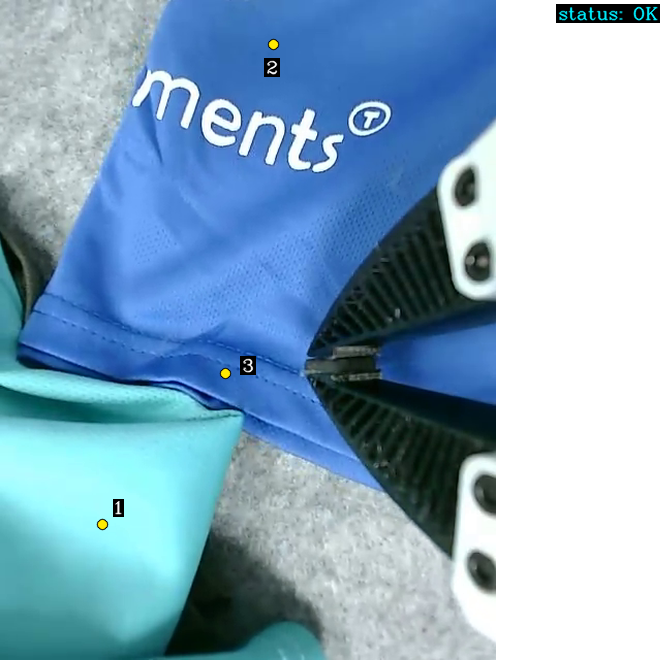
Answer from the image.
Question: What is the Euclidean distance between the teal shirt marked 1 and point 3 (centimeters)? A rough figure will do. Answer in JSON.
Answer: {"estimate_cm": 5}

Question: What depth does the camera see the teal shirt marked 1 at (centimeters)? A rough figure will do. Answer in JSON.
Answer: {"estimate_cm": 12}

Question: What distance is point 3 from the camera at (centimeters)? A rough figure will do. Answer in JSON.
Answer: {"estimate_cm": 14}

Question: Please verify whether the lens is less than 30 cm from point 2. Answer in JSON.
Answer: {"estimate": true}

